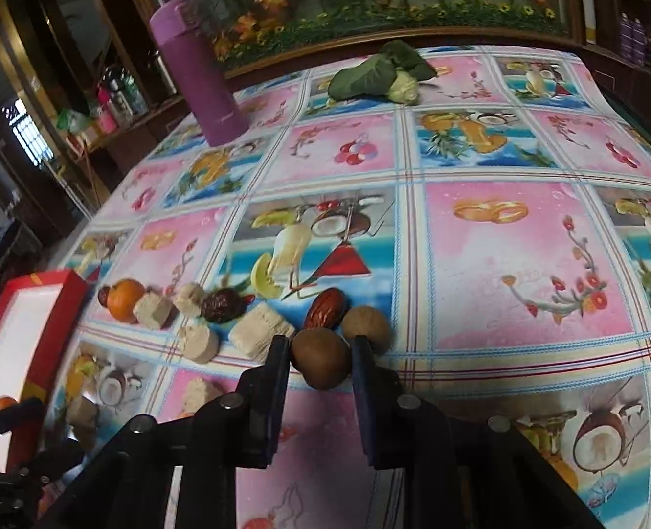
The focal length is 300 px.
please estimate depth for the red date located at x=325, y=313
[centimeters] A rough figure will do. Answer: 15 centimeters
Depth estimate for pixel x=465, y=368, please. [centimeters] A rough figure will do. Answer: 12 centimeters
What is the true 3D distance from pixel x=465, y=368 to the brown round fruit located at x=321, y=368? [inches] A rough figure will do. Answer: 3 inches
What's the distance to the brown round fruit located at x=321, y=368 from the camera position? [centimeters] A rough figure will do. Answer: 11 centimeters
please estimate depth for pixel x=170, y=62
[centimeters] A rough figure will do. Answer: 29 centimeters
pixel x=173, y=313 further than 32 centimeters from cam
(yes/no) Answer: no
